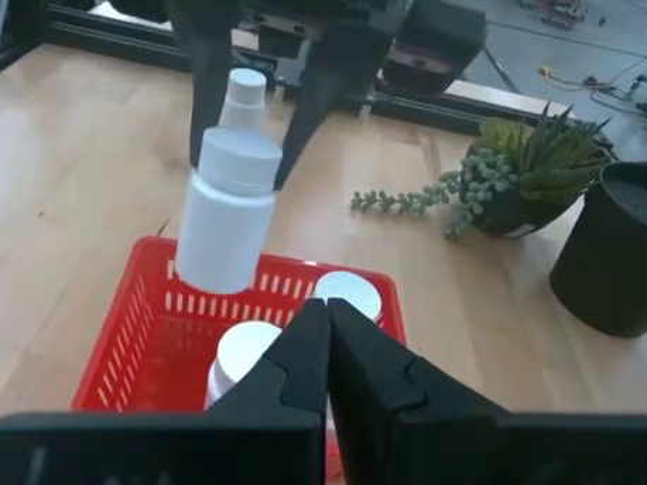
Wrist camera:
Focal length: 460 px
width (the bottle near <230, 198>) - 0.040 meters
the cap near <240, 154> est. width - 0.033 meters
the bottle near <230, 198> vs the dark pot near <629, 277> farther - The dark pot
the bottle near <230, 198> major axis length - 0.078 meters
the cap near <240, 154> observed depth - 0.194 meters
